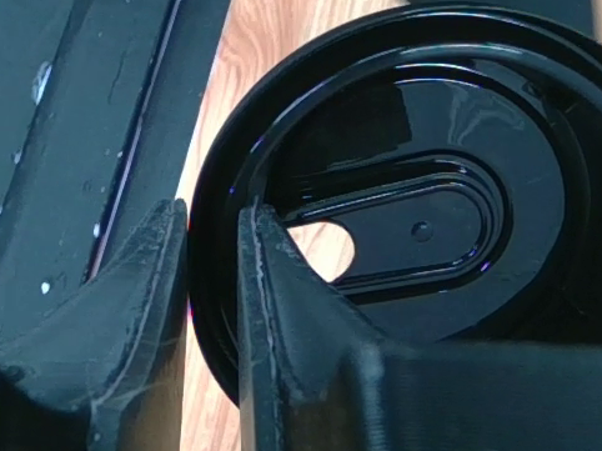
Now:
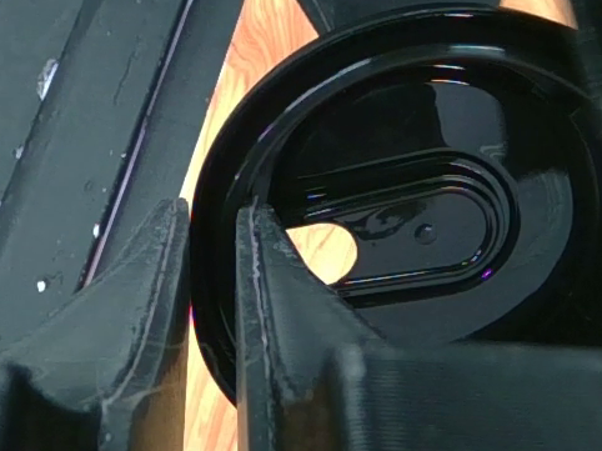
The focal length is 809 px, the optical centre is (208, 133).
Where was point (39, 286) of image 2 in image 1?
[43, 288]
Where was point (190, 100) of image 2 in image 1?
[184, 96]
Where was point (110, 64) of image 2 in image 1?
[103, 64]
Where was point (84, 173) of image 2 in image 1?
[82, 173]
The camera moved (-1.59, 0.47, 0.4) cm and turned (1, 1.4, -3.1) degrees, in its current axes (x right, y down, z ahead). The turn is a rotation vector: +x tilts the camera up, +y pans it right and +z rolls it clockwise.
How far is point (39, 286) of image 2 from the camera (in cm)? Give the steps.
In image 1: (43, 288)
Lens distortion: small
Without the rotation = (43, 288) rotated by (-1, -1.4, 3.1) degrees = (13, 294)
Parallax in x = 13 - 39 = -26 px
Pixels from centre = 13 - 208 = -195 px
Depth = (focal length * move right - pixels from centre * move ahead) / parallax = (809 * (-1.59) - (-195) * 0.4) / (-26) = (-1286.31 - (-78)) / (-26) = -1208.31 / (-26) = 46.5 cm
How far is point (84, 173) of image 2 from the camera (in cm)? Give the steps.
In image 1: (82, 173)
Lens distortion: small
Without the rotation = (82, 173) rotated by (-1, -1.4, 3.1) degrees = (59, 180)
Parallax in x = 59 - 84 = -25 px
Pixels from centre = 59 - 208 = -149 px
Depth = (focal length * move right - pixels from centre * move ahead) / parallax = (809 * (-1.59) - (-149) * 0.4) / (-25) = (-1286.31 - (-59.6)) / (-25) = -1226.71 / (-25) = 49.1 cm
